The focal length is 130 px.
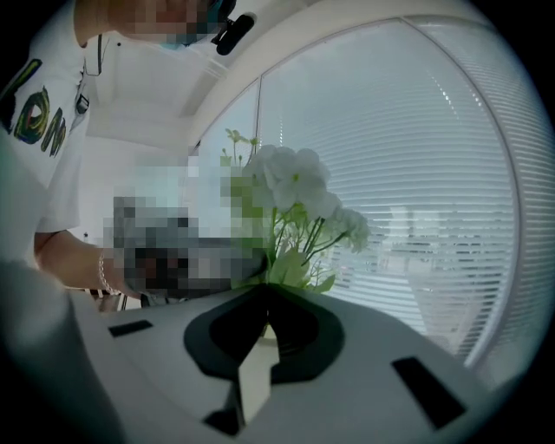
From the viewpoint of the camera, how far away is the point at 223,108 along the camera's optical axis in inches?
42.64

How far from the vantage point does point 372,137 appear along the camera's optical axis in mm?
345

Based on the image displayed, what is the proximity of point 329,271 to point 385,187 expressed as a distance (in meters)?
0.340

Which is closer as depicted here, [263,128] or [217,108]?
[263,128]

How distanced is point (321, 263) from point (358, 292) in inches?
6.65

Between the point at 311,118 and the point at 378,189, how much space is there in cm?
42.6

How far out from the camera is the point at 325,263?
0.455 meters

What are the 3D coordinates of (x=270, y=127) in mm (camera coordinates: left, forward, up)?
(33, 656, 527)

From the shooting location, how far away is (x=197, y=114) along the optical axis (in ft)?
6.274

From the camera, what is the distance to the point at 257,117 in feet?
2.407

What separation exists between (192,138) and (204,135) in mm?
665

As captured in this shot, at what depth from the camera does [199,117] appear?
5.758 ft

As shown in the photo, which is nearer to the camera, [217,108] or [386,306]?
[386,306]

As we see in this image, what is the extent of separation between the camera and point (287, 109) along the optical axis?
1.916 feet

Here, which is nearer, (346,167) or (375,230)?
(375,230)

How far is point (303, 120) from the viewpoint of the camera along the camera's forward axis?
0.522m

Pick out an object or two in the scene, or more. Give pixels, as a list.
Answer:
- flowers (296, 186)

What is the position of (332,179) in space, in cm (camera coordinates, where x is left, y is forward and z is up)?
(-20.4, 44.6, 15.1)
